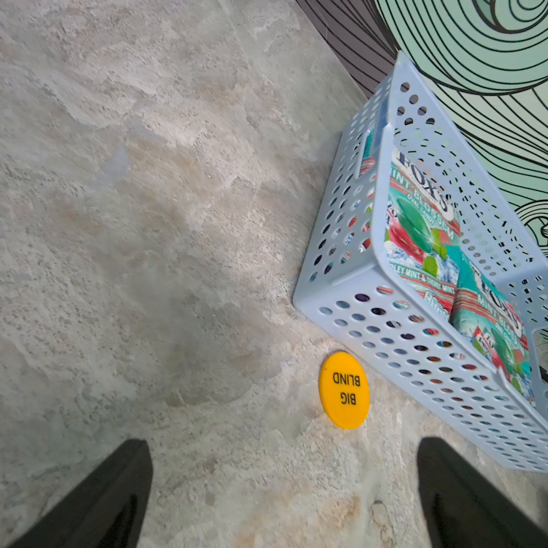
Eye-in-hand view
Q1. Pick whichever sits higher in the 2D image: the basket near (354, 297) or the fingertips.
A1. The basket near (354, 297).

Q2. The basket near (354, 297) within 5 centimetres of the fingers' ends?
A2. No.

